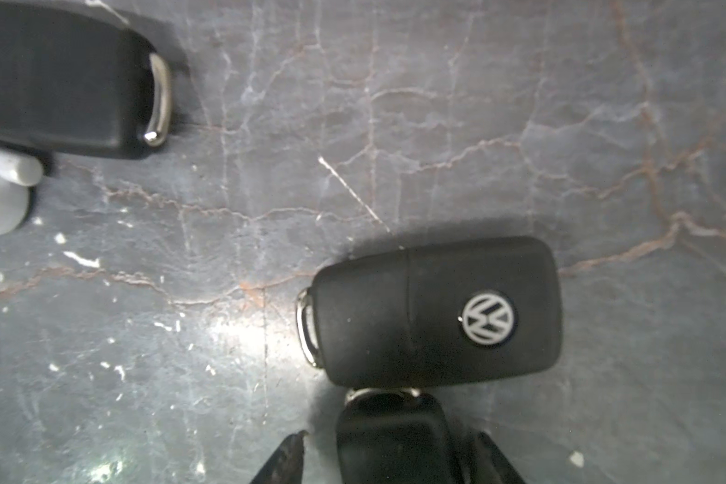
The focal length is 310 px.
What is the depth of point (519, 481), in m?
0.072
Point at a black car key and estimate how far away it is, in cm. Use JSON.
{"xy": [440, 315], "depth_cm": 7.6}
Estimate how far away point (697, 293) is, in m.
0.084
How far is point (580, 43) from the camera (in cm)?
8.0
